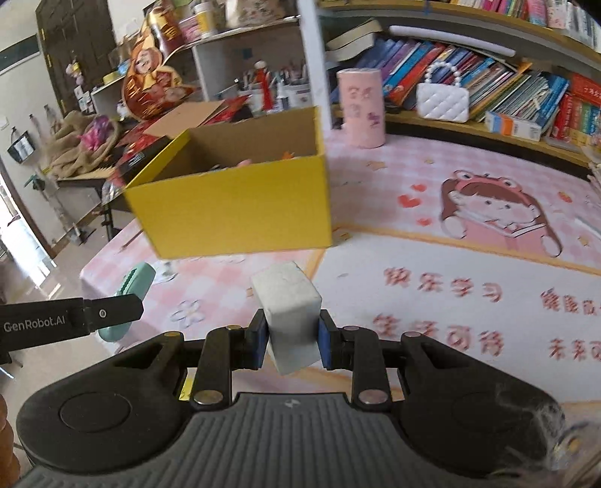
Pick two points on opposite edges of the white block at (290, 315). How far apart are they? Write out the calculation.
Actual size ≈ 2.4 cm
Opposite edges: (267, 322), (320, 308)
Size in the image = √((320 − 267)² + (322 − 308)²) = 55 px
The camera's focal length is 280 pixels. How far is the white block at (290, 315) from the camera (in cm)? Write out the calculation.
Distance = focal length × actual size / size in the image = 280 × 2.4 / 55 = 12.2 cm
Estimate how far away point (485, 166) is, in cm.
44.6
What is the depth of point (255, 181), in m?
0.283
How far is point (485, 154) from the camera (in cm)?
48.6
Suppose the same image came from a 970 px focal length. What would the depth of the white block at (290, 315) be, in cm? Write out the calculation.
Distance = focal length × actual size / size in the image = 970 × 2.4 / 55 = 42.3 cm
